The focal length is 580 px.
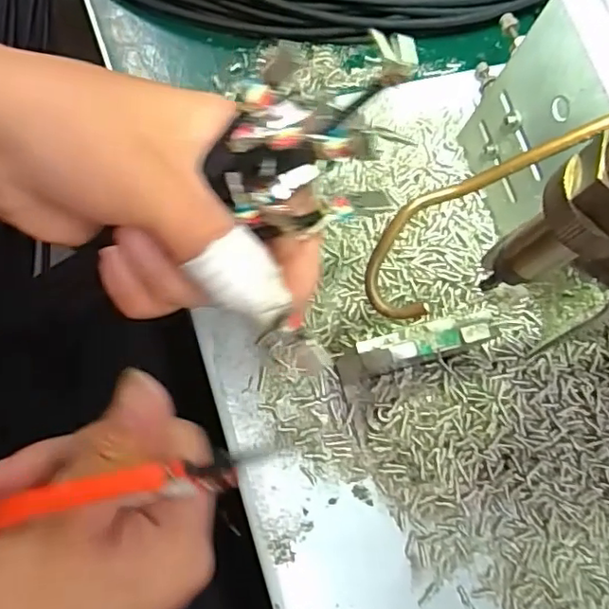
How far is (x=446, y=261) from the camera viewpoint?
0.244 m

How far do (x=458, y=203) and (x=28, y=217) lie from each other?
0.169 m

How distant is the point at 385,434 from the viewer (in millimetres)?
218

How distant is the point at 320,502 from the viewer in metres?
0.214

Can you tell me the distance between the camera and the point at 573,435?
0.228 meters

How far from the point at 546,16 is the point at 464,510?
0.571 ft

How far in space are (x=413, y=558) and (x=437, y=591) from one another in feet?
0.047

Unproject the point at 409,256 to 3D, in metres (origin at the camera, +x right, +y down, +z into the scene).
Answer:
(0.044, -0.020, 0.244)

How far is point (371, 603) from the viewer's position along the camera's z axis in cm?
20.7

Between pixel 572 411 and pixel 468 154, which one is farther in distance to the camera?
pixel 468 154

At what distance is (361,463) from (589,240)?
137mm

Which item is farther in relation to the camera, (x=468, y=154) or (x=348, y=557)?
(x=468, y=154)

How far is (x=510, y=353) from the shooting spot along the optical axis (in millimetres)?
232

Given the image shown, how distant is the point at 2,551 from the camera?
0.162 metres

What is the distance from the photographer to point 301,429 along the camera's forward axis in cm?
21.9

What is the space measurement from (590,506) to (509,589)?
0.151ft

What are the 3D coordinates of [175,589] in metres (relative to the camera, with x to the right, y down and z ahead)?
(-0.038, 0.085, 0.172)

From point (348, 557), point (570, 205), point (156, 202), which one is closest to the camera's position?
point (570, 205)

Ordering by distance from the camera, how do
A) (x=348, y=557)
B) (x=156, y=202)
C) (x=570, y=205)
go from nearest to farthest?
(x=570, y=205)
(x=156, y=202)
(x=348, y=557)

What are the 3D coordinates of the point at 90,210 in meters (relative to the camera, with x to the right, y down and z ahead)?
(-0.064, -0.028, 0.174)

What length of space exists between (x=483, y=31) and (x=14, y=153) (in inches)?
9.39

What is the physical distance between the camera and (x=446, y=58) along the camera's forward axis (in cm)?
29.5
